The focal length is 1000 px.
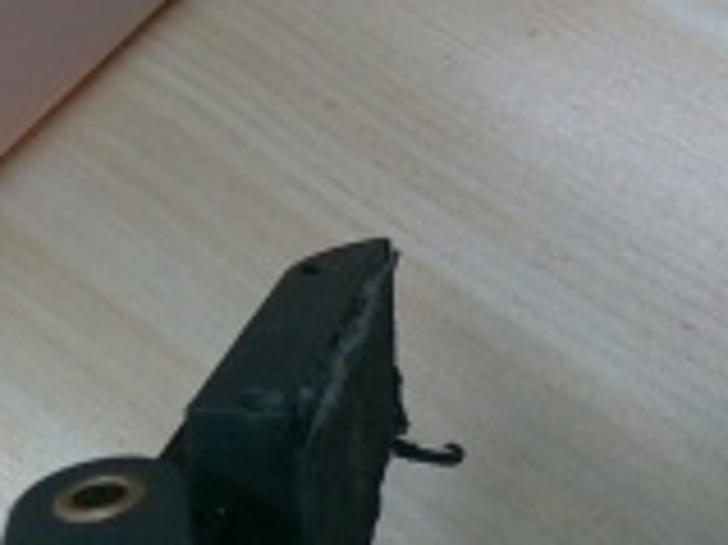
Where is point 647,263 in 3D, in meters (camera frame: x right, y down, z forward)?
(0.038, -0.001, 0.128)

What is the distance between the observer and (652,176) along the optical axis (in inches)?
5.25

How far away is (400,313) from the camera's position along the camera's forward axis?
134 mm

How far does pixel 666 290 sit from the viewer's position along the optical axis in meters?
0.13

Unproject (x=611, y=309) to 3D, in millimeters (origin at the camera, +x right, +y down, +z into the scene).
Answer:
(33, 5, 127)

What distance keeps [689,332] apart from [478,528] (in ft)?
0.12

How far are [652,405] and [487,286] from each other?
0.03 meters

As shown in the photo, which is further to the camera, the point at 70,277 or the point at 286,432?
the point at 70,277

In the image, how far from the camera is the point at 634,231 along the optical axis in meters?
0.13

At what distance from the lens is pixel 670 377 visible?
0.399 ft

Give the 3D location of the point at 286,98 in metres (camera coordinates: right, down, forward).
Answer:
(-0.011, -0.026, 0.152)

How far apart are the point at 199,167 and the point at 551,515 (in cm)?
7.1

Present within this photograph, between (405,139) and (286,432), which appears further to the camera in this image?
(405,139)

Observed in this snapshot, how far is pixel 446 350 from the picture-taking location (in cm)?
13.0

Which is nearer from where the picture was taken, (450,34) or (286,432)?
(286,432)

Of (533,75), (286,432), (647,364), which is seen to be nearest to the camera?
(286,432)

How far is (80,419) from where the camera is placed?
0.14 meters

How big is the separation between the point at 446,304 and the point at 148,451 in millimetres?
42

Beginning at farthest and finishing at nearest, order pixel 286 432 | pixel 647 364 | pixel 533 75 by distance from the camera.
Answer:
pixel 533 75 > pixel 647 364 > pixel 286 432

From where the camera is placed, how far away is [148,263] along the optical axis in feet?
0.48

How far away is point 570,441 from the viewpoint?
12.2 centimetres

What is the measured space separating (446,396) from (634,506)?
27mm
